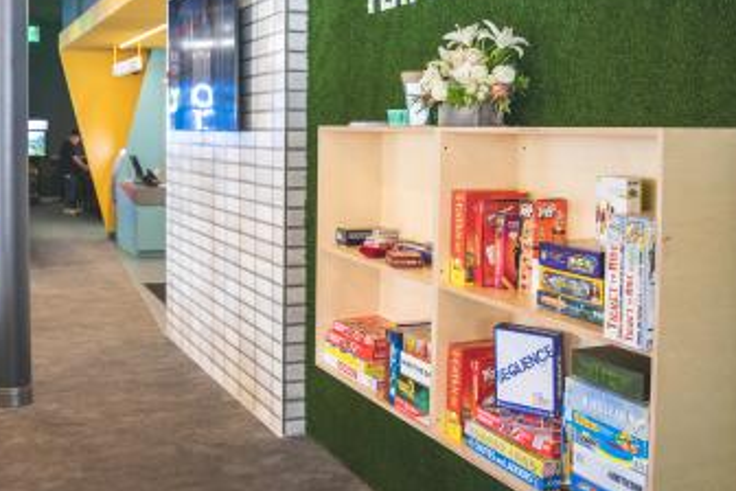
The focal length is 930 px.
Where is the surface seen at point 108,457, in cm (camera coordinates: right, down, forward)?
(-136, 111, 482)

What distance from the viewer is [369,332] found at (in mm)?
3869

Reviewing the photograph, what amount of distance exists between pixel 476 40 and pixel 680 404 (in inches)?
63.2

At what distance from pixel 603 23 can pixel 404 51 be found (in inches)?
50.3

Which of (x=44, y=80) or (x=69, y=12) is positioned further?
(x=44, y=80)

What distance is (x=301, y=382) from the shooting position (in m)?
5.22

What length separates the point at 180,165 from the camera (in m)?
7.10

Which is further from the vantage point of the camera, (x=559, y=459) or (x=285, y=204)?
(x=285, y=204)

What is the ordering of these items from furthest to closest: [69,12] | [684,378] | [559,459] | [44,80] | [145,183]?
[44,80]
[69,12]
[145,183]
[559,459]
[684,378]

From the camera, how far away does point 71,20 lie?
14.1 metres

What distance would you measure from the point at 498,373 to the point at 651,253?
2.83 ft

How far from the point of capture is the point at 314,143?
198 inches

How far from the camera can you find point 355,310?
4.26m

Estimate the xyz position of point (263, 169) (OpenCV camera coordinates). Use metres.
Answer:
(-0.60, -0.43, 5.31)

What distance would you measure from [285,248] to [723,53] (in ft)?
9.59

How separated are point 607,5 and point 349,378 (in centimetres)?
178

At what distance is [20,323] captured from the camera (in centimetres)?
574

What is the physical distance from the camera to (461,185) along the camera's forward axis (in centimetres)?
317

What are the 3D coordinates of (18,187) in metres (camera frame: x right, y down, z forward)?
(-2.21, -0.36, 5.71)

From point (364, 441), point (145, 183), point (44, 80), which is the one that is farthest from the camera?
point (44, 80)

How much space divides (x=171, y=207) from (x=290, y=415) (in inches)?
111

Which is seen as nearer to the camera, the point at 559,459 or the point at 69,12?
the point at 559,459

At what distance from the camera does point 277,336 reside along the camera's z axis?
5210 millimetres
